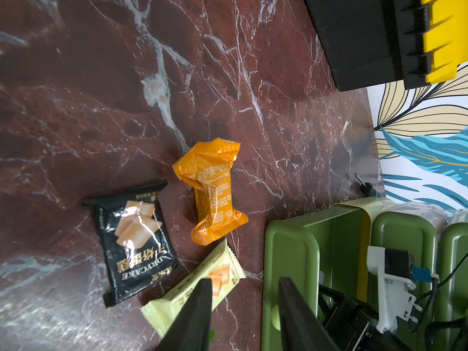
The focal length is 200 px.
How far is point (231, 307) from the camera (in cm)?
22.2
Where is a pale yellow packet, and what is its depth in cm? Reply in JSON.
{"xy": [160, 311], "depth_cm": 15.7}
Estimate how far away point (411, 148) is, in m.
0.546
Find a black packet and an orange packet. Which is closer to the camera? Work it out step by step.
Black packet: at (140, 260), depth ≈ 14.2 cm
Orange packet: at (203, 168), depth ≈ 16.3 cm
Depths: 14.2 < 16.3
Answer: black packet
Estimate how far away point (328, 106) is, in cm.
35.5
